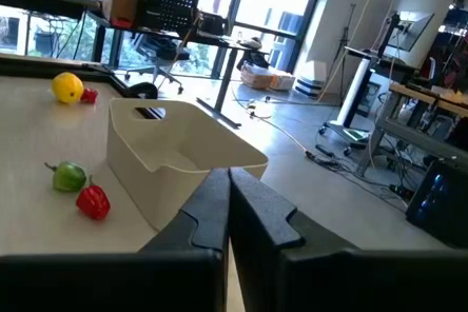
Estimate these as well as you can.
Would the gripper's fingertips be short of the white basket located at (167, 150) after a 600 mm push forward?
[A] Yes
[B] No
[B]
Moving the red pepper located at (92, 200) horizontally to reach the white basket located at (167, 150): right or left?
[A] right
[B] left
[A]
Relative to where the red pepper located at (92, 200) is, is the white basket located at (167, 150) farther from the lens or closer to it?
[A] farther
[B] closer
[A]
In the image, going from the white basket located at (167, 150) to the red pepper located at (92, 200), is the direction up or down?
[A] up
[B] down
[B]
